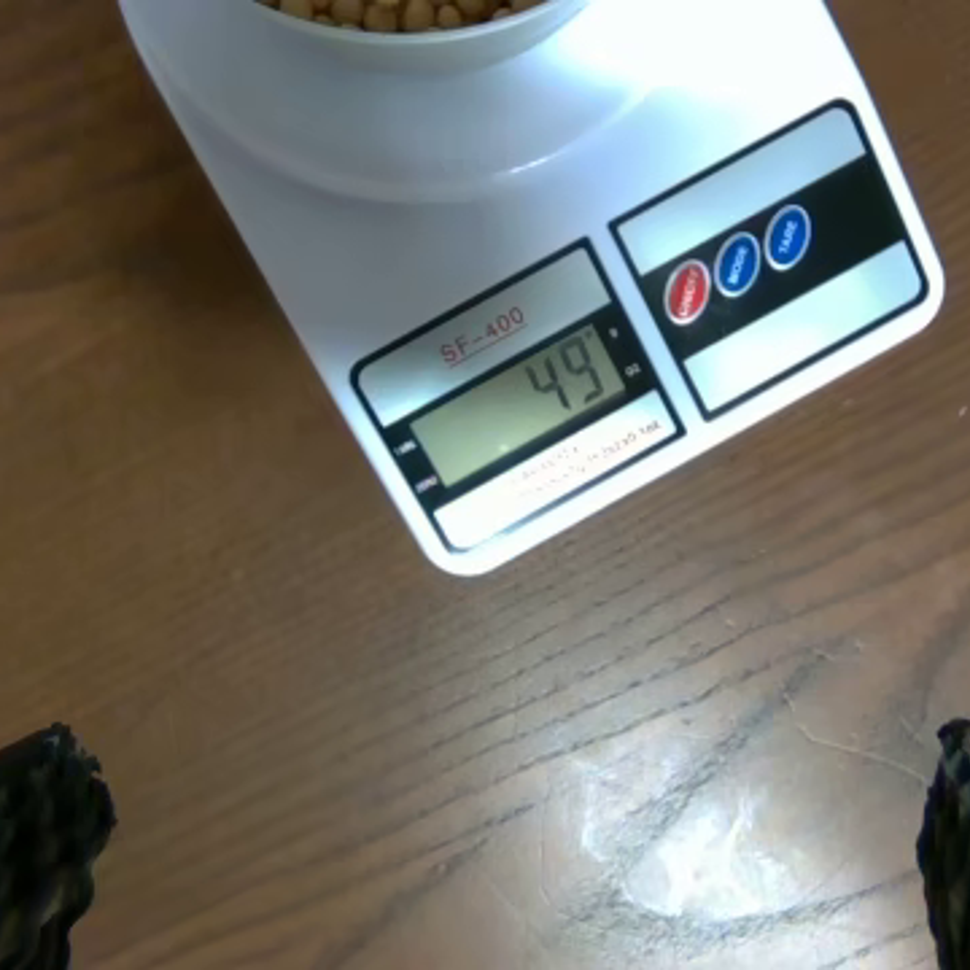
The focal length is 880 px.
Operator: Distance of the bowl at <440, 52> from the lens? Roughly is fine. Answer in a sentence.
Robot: It's roughly 17 cm from the lens.
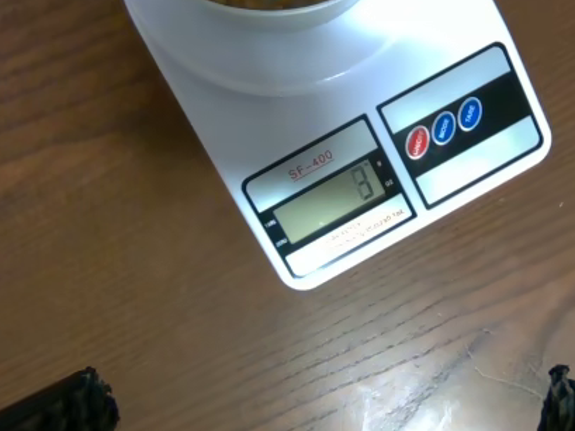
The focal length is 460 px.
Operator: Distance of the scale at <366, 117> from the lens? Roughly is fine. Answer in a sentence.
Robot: It's roughly 21 cm from the lens.
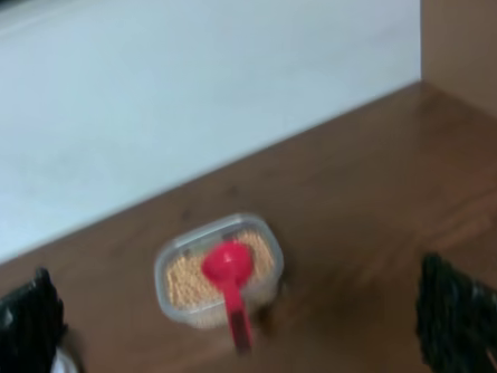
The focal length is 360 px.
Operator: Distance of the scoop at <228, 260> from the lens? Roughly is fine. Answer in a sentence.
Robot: It's roughly 45 cm from the lens.
